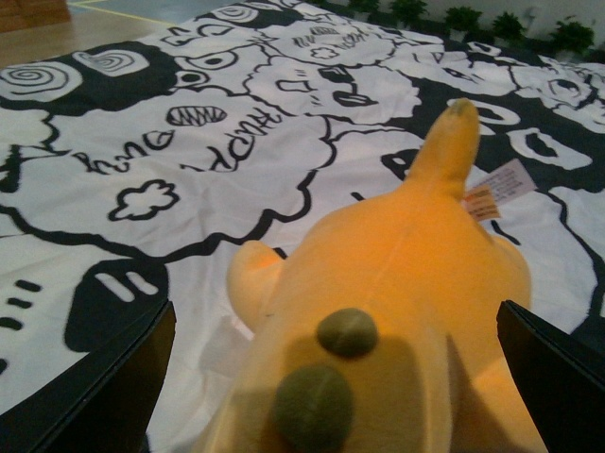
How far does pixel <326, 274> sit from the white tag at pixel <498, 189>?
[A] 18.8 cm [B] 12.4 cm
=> B
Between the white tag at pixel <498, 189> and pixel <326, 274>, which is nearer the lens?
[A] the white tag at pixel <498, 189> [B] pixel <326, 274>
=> B
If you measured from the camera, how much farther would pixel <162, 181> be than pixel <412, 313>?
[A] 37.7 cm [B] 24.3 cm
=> B
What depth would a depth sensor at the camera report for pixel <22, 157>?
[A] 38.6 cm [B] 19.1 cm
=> A
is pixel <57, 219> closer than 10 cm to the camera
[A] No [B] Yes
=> A
